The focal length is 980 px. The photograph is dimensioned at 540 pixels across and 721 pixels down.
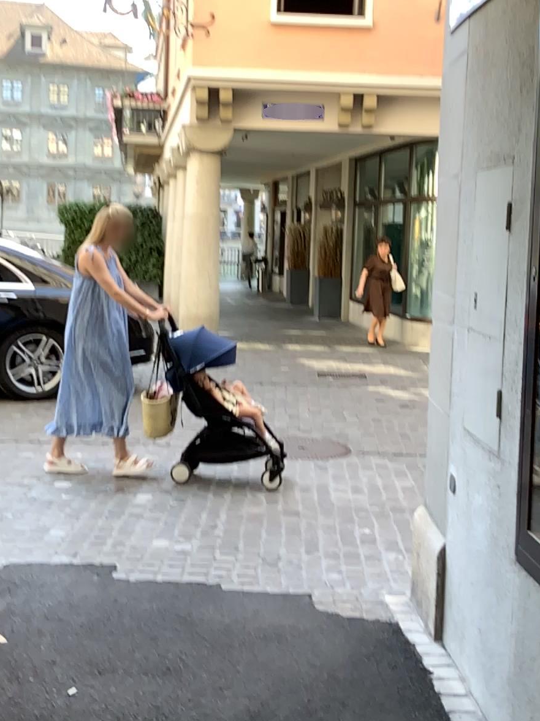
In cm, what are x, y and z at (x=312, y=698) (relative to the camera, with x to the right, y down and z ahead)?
(13, 105, 317)

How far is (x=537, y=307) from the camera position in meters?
2.72

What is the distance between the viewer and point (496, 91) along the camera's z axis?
3061mm

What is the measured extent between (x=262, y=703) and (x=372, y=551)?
5.71 ft

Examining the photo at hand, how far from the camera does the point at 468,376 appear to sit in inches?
129

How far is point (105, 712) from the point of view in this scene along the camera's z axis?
305cm

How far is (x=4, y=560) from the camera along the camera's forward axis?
4.44 metres

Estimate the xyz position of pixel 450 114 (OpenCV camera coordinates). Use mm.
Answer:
(656, -892, 3488)

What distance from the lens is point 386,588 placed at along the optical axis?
14.1ft

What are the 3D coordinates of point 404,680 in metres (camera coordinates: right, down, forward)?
(0.44, 1.04, 3.32)

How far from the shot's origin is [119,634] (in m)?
3.61

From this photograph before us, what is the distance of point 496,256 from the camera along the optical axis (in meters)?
3.09

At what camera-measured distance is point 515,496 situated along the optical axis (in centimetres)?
289
